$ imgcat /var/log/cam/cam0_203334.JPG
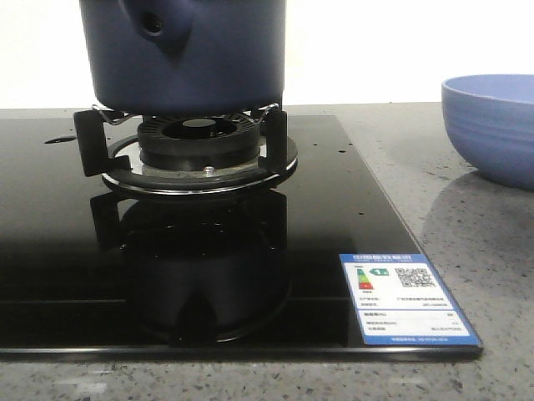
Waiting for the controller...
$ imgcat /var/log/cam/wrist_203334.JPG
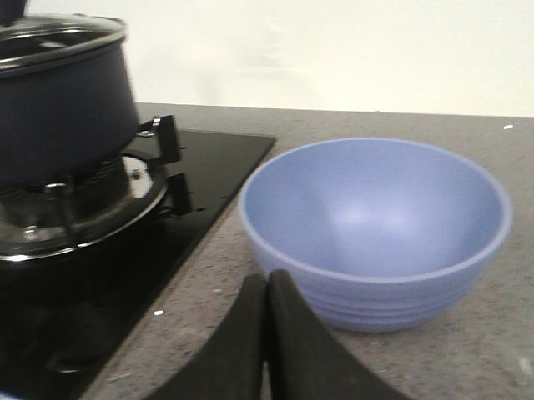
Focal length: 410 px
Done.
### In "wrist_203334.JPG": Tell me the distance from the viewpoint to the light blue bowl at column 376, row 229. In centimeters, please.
approx. 30.5 cm

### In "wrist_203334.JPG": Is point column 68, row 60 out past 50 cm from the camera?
nope

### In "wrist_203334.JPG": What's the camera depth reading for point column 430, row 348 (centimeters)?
approx. 23.0 cm

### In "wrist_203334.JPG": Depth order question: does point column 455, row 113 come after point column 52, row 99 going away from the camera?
yep

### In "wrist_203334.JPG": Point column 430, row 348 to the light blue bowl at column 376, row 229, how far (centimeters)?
approx. 9.6 cm

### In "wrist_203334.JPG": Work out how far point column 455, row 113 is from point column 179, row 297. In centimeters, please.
approx. 40.8 cm

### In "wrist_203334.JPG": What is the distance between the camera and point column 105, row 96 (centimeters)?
approx. 30.8 cm

